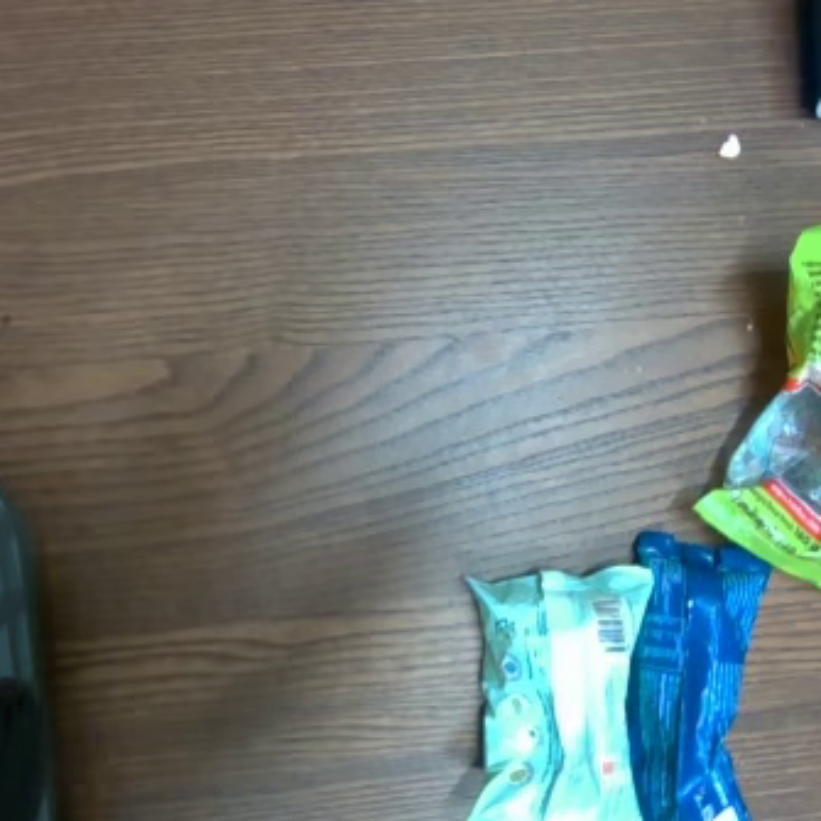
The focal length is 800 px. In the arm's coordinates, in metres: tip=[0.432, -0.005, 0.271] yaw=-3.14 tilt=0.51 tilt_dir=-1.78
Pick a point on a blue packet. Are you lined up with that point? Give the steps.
Blue packet: pixel (697, 633)
Spot straight below the gripper: (378, 537)
Offset right in the picture ≈ 0.142 m
Offset up in the picture ≈ -0.040 m
Picture right, in the arm's axes = (cos(yaw), sin(yaw)) = (cos(-3.14), sin(-3.14)) = (-1.000, -0.002)
Picture up, in the arm's axes = (-sin(yaw), cos(yaw)) = (0.002, -1.000)
Move = offset right × picture right + offset up × picture up = 0.142 × (-1.000, -0.002) + (-0.040) × (0.002, -1.000) = (-0.142, 0.040) m
New position = tip + move = (0.432, -0.005) + (-0.142, 0.040) = (0.290, 0.035) m
Length of the move = √((-0.142)² + 0.040²) = 0.148 m
Lined up (within 0.02 m)? 0.148 ≥ 0.02, so no
